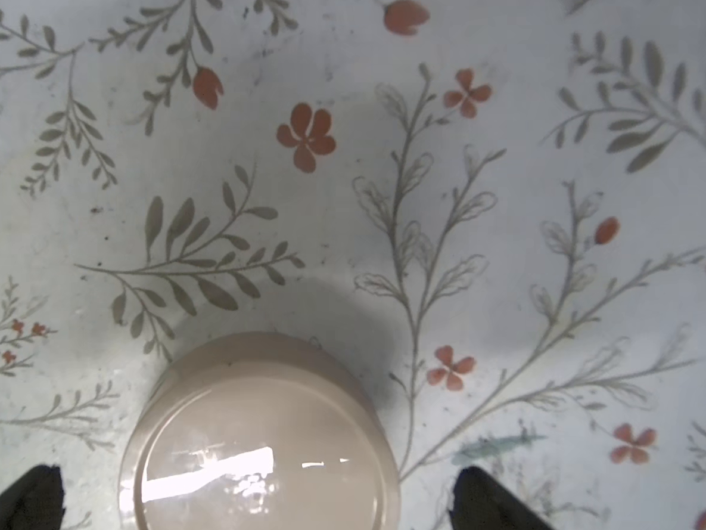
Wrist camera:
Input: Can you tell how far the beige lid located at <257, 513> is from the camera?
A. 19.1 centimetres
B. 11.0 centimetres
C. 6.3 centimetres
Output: B.
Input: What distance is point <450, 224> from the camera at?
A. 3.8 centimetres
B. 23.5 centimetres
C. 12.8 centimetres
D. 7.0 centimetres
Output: C.
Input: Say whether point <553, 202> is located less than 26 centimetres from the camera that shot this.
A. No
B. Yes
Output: B.
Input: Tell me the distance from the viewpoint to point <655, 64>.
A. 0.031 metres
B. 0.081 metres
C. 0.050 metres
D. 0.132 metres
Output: D.
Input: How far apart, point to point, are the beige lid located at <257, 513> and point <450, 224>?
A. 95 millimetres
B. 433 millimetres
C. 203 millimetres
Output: A.
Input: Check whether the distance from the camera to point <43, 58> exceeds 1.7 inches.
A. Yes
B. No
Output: A.
